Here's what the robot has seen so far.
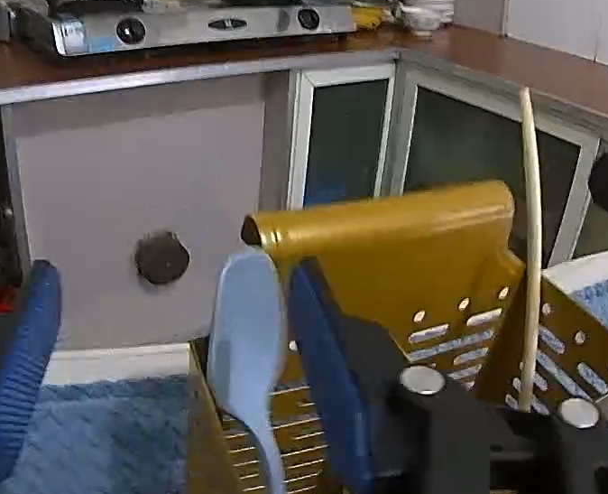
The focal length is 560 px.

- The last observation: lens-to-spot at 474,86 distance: 112cm
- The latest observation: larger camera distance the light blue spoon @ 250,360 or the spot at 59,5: The spot at 59,5
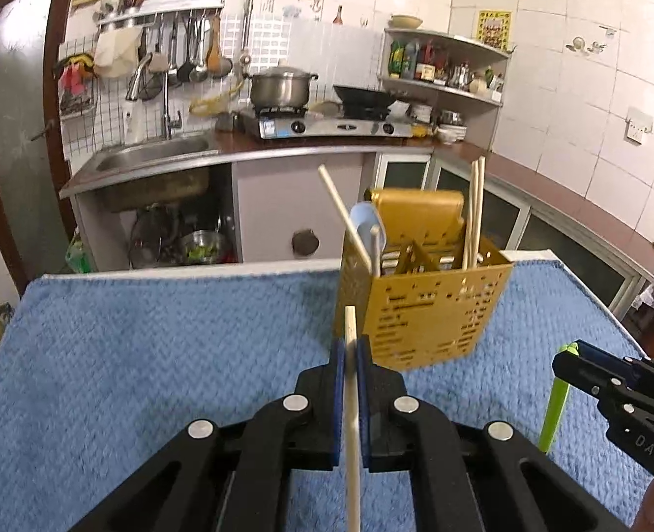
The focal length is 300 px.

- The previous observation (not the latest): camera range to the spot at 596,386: 20cm
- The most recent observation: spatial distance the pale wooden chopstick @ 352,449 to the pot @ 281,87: 119cm
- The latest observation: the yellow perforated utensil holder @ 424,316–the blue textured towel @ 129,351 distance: 31cm
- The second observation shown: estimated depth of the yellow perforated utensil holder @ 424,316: 25cm
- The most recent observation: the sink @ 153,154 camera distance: 93cm
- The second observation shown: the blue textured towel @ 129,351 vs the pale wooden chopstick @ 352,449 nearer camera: The pale wooden chopstick
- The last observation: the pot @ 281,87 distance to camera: 101cm
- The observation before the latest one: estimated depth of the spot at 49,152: 89cm
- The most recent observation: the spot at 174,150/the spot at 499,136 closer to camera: The spot at 174,150
